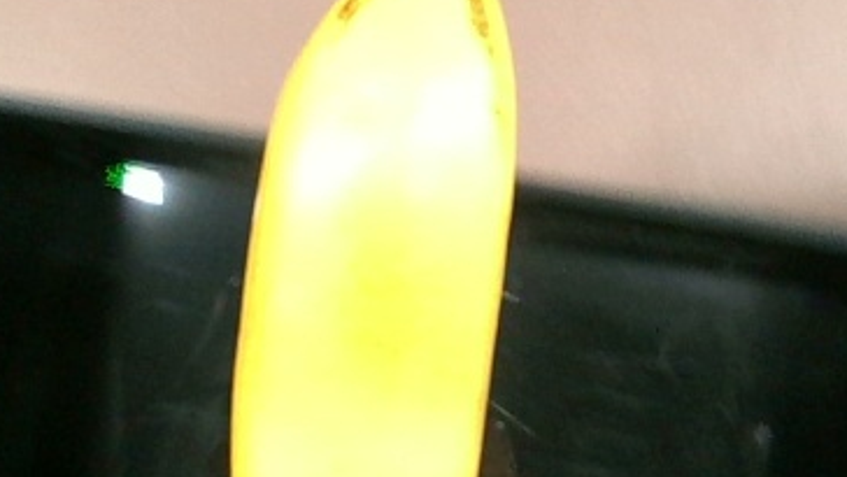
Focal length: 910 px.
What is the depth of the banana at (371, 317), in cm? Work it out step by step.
Physical size ≈ 3.5 cm
Edge pixels: (242, 304), (494, 331)
Size in pixels = √((494 − 242)² + (331 − 304)²) = 253 px
Distance = focal length × physical size ÷ size in pixels = 910 × 3.5 ÷ 253 = 12.6 cm
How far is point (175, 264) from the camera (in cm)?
31.7
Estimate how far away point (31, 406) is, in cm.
31.1
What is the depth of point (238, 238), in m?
0.316
